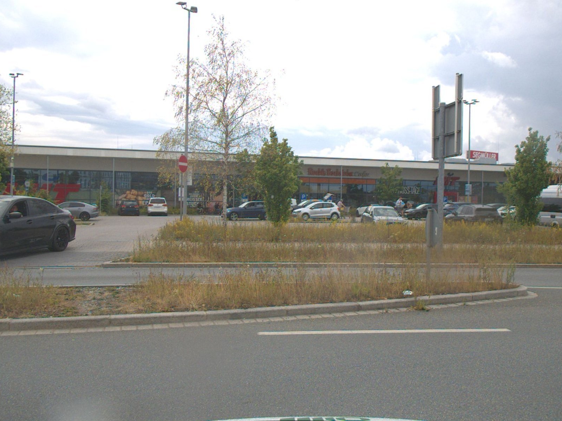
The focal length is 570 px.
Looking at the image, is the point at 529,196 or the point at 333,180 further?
the point at 333,180

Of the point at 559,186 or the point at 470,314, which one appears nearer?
the point at 470,314

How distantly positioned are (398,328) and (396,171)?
60836 millimetres

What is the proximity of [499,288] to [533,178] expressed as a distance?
2119 cm

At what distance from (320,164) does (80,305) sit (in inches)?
2322

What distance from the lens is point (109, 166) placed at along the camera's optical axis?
64074 millimetres

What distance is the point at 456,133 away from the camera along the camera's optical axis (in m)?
14.9

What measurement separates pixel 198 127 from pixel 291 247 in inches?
351

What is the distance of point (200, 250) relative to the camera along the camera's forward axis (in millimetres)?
14192

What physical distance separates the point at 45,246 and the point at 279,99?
10769 millimetres

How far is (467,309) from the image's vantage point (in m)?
7.84

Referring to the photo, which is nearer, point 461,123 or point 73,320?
point 73,320

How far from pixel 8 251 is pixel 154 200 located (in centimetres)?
4116

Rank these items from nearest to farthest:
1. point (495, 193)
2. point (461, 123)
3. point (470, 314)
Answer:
point (470, 314) < point (461, 123) < point (495, 193)

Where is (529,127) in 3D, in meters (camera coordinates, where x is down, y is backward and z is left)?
(-4.02, -28.55, -12.63)

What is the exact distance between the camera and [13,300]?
23.5 feet

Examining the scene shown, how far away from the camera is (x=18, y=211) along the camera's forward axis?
1445 cm

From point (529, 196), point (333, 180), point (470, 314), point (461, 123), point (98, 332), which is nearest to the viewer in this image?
point (98, 332)

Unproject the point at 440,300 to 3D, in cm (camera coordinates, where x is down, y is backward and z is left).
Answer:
(126, -822, -232)

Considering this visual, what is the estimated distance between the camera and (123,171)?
64.5 meters

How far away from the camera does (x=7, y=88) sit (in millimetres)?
21438

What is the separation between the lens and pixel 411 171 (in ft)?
242

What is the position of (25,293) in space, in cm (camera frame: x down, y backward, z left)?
(105, -759, 337)
